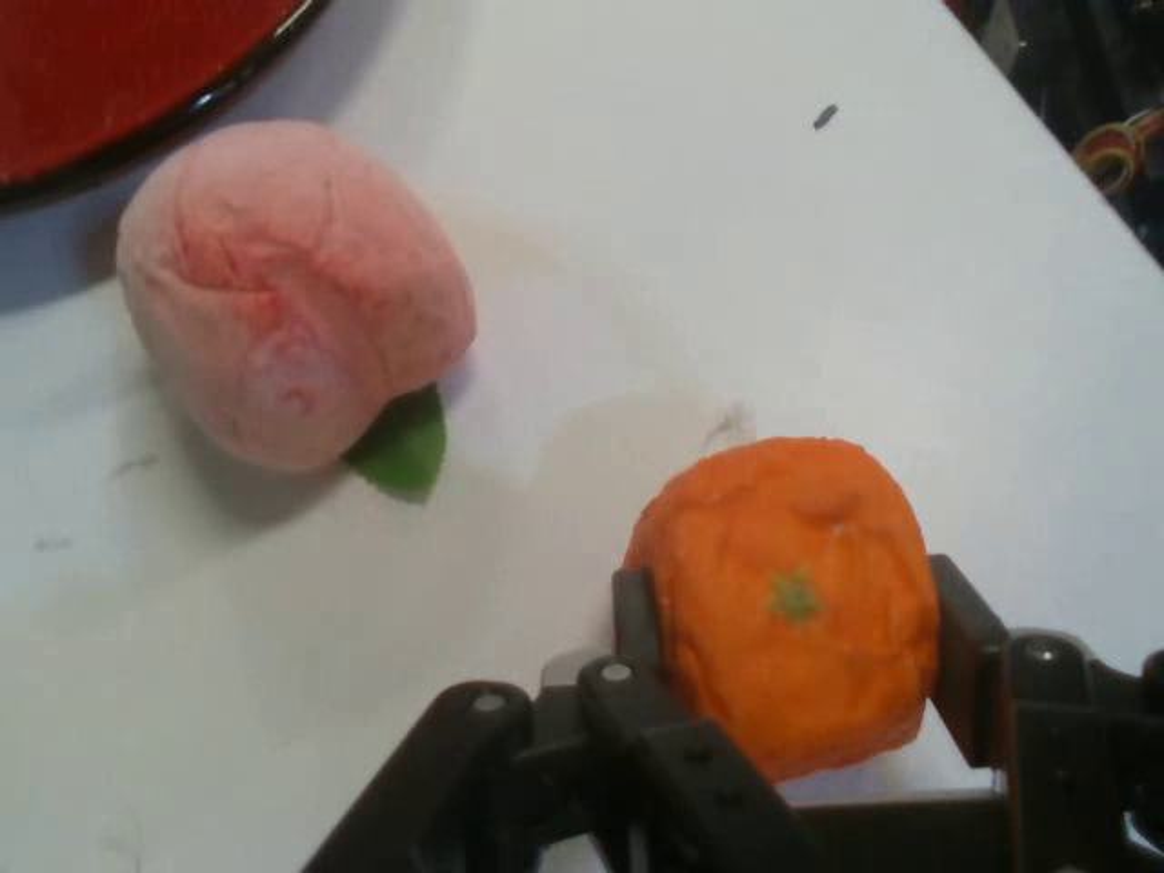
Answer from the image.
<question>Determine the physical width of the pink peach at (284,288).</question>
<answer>0.062 m</answer>
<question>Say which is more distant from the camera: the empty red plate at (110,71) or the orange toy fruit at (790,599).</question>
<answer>the empty red plate</answer>
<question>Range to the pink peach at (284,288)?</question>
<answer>0.209 m</answer>
